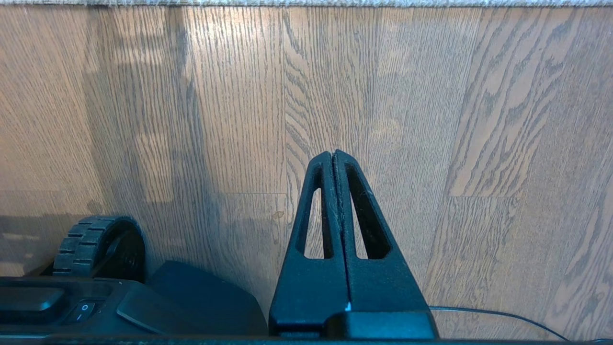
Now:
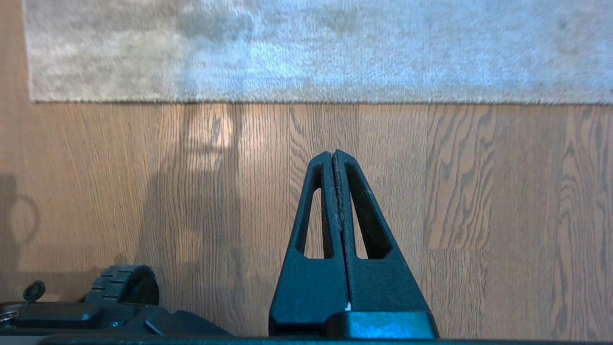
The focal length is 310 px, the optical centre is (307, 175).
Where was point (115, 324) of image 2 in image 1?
[84, 307]
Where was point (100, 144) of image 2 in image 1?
[27, 68]
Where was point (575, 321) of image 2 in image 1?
[595, 266]
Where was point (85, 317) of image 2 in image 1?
[45, 306]
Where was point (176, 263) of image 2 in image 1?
[158, 209]
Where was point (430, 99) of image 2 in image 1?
[487, 2]
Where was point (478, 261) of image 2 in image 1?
[505, 210]
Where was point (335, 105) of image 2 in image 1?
[348, 8]
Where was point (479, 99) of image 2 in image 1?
[560, 1]
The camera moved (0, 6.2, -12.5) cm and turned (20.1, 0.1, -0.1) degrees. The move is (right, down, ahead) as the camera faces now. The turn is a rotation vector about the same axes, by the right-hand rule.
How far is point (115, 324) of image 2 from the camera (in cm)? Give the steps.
Same point in image 1: (84, 307)
Lens distortion: small
Without the rotation = (84, 307) rotated by (-20.1, -0.1, 0.1) degrees = (24, 466)
Parallax in y = 466 − 324 = 142 px
Pixels from centre = 466 − 175 = 291 px
Depth = (focal length × move down − pixels from centre × move ahead) / parallax = (310 × 6.2 − 291 × (-12.5)) / 142 = (1922 − (-3637.5)) / 142 = 5559.5 / 142 = 39.2 cm
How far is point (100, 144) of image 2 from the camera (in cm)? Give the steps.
Same point in image 1: (27, 68)
Lens distortion: small
Without the rotation = (27, 68) rotated by (-20.1, -0.1, 0.1) degrees = (42, 180)
Parallax in x = 42 − 100 = -58 px
Pixels from centre = 42 − 307 = -265 px
Depth = (focal length × move right − pixels from centre × move ahead) / parallax = (310 × 0 − (-265) × (-12.5)) / (-58) = (0 − 3312.5) / (-58) = -3312.5 / (-58) = 57.1 cm
